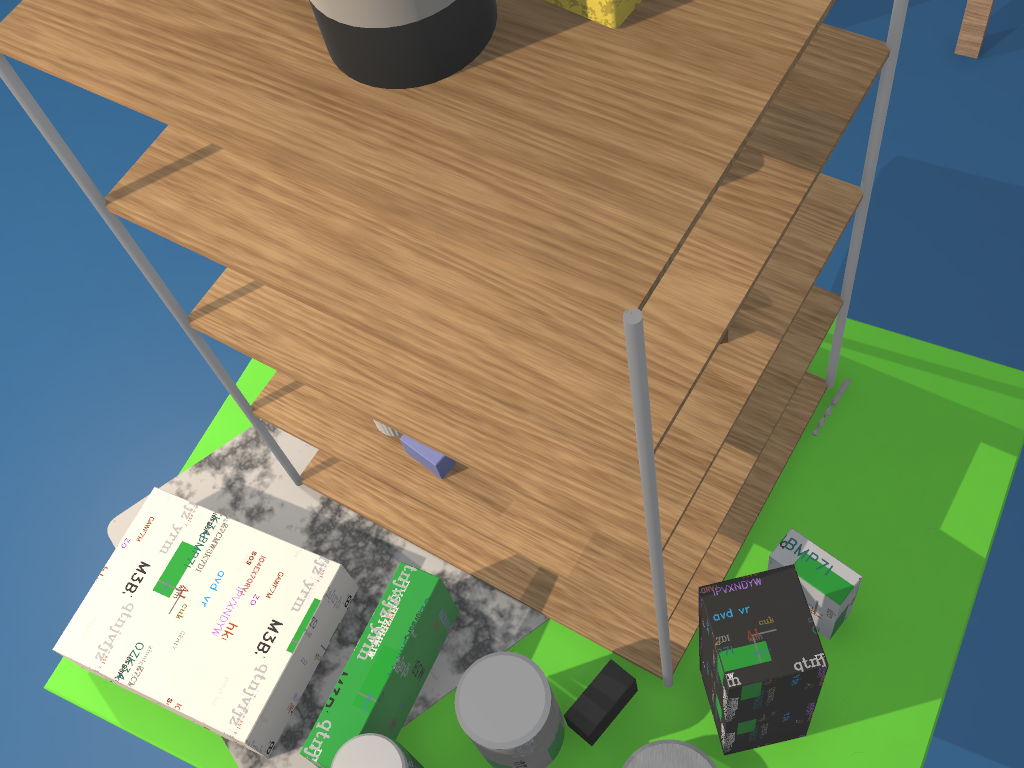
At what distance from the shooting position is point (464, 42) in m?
0.57

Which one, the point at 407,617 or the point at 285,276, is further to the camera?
the point at 407,617

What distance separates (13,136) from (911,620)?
7.283 feet

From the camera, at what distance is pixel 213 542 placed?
1.05 meters

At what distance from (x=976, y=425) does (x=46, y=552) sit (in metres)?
1.58

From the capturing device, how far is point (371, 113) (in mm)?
572

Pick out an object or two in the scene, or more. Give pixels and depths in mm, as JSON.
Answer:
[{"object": "block", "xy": [428, 457], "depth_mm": 929}]

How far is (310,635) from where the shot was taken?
3.307ft

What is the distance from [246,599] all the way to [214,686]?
7.6 centimetres

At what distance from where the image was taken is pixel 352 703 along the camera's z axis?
93.0cm

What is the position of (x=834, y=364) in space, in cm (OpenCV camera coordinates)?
(28.9, -1.7, 106.5)

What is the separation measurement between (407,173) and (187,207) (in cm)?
25.2

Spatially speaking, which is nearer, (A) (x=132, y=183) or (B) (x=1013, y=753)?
(A) (x=132, y=183)

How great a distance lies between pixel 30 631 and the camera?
1.98 m

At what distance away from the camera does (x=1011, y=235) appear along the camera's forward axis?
208.4cm

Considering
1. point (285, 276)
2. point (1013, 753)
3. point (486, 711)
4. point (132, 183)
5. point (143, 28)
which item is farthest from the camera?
point (1013, 753)

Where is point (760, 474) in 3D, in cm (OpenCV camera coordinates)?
(22.3, 8.1, 106.5)

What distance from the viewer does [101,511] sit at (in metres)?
2.07
